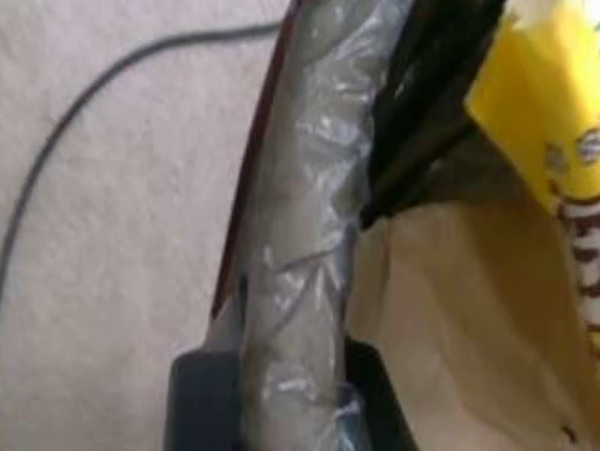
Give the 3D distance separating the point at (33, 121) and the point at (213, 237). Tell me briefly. They're about 161 millimetres apart.
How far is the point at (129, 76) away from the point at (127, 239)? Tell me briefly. My estimate is 122 millimetres.
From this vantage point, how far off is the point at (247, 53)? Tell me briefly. That's 581 millimetres.
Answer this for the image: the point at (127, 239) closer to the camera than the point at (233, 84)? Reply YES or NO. YES
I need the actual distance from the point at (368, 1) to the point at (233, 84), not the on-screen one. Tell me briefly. My estimate is 443 millimetres.
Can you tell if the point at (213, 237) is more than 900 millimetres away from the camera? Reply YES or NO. NO
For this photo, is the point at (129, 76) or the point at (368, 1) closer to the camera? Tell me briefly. The point at (368, 1) is closest.
